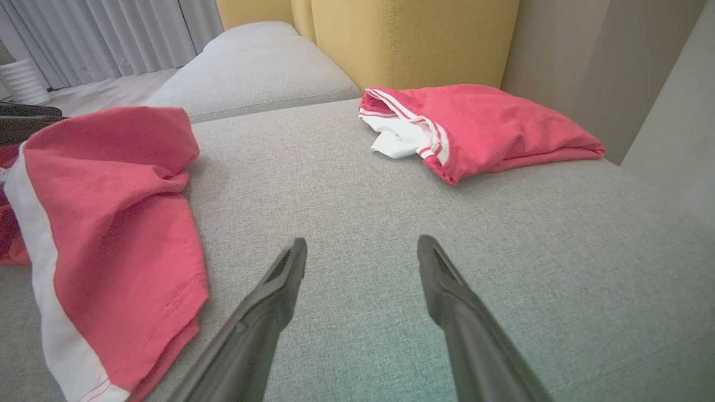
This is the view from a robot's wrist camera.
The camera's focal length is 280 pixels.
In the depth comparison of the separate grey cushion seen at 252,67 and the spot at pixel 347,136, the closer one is the spot at pixel 347,136.
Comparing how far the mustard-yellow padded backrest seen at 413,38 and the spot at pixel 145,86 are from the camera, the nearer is the mustard-yellow padded backrest seen at 413,38.
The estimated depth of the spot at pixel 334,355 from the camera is 15.0 cm.
